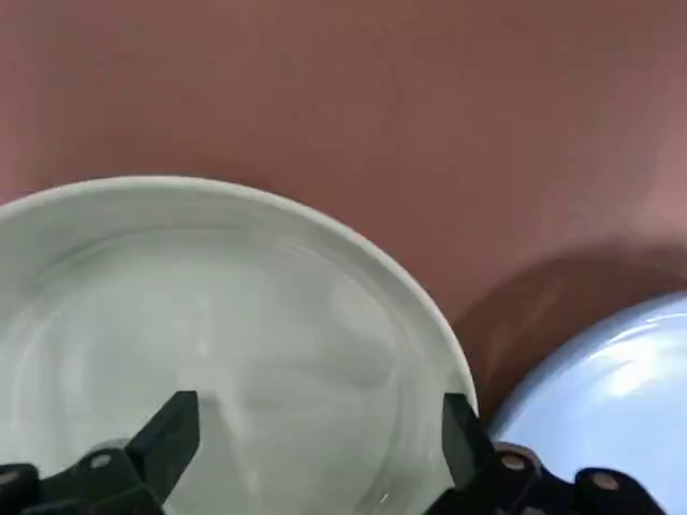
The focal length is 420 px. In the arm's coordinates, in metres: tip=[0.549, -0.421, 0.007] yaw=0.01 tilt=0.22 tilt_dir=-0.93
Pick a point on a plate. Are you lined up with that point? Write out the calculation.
Plate: at (148, 287)
Spot straight below the gripper: (323, 398)
Error right in the image ≈ -0.058 m
Error up in the image ≈ 0.046 m
Image right, in the arm's axes = (cos(yaw), sin(yaw)) = (cos(0.01), sin(0.01)) = (1.000, 0.010)
Image up, in the arm's axes = (-sin(yaw), cos(yaw)) = (-0.010, 1.000)
Move = error right · image right + error up · image up = -0.058 · (1.000, 0.010) + 0.046 · (-0.010, 1.000) = (-0.058, 0.045) m
Target = tip + move = (0.549, -0.421) + (-0.058, 0.045) = (0.491, -0.376) m
Length of the move = √((-0.058)² + 0.045²) = 0.073 m
Lined up (within 0.02 m)? 0.073 ≥ 0.02, so no
